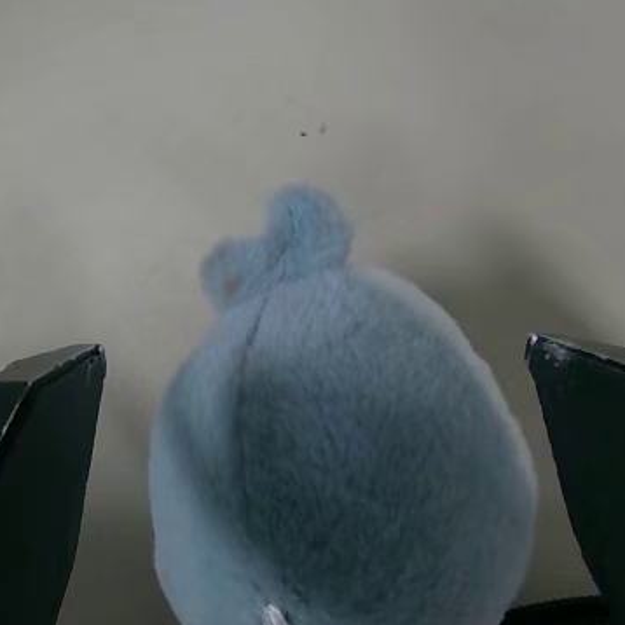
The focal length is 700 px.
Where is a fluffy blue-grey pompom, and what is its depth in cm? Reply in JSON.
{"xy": [343, 428], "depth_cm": 9.5}
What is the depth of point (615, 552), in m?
0.08
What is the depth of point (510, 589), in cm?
10.2
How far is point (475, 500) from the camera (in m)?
0.10
